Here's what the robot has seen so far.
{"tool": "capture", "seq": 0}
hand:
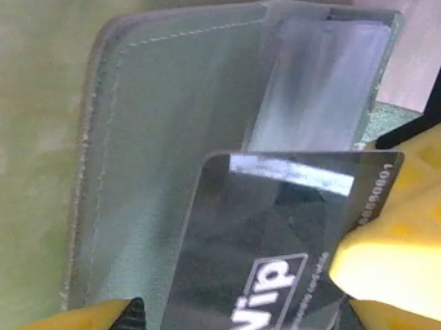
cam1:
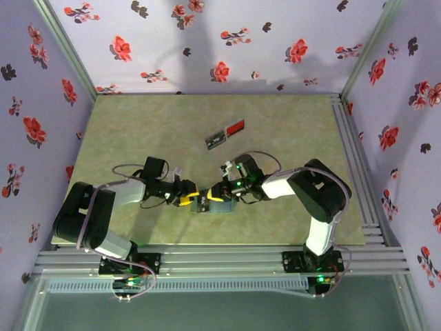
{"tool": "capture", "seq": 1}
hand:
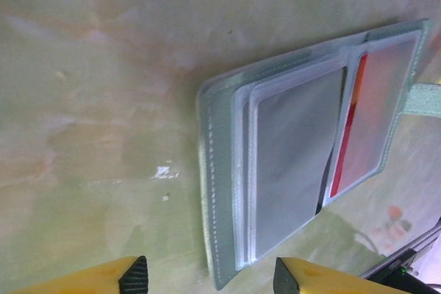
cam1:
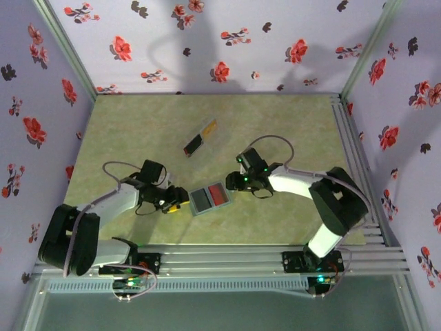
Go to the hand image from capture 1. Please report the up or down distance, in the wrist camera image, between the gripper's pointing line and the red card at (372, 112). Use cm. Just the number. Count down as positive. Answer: -1.4
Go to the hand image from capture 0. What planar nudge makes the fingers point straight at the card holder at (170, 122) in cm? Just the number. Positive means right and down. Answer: -1.7, -1.8
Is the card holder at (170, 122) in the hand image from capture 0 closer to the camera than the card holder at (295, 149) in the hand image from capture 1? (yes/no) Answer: Yes
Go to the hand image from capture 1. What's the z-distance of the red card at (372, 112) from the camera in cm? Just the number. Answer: 17.6
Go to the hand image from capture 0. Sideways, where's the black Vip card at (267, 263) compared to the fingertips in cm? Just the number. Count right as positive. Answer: +0.6
